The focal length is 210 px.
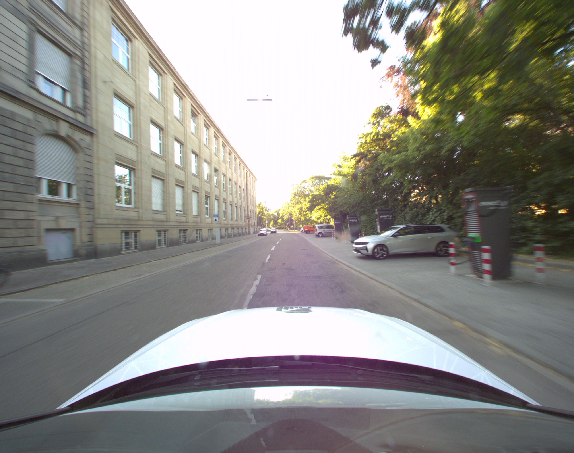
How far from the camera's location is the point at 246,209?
48389 millimetres

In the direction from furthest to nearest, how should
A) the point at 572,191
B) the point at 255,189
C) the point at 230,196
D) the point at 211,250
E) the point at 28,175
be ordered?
the point at 255,189
the point at 230,196
the point at 211,250
the point at 28,175
the point at 572,191

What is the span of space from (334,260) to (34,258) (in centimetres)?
1266

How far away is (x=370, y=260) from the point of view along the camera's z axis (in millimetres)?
9304

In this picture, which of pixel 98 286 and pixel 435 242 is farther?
pixel 435 242

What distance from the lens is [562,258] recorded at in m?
7.17

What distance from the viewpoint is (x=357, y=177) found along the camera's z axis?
81.6 feet

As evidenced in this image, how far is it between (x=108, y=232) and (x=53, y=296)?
26.2 feet

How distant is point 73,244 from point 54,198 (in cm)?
233

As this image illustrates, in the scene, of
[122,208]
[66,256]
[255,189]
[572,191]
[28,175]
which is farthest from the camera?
[255,189]

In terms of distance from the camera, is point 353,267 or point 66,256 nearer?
point 353,267

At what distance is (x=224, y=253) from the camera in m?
14.6

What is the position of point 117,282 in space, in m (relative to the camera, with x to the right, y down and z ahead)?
(-5.61, 1.82, 6.93)

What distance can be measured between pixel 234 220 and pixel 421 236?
3305 cm

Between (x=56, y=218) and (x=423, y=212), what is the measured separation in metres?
20.0

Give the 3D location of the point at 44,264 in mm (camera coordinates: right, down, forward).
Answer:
(-10471, 1666, 9126)

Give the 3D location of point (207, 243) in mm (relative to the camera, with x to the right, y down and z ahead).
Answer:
(-9206, 1970, 23778)

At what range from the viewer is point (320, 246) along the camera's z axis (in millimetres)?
17305

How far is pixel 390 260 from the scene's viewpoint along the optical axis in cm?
891

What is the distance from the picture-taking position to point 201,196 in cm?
2488

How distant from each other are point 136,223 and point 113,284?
366 inches

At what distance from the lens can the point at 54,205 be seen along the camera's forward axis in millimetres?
9887
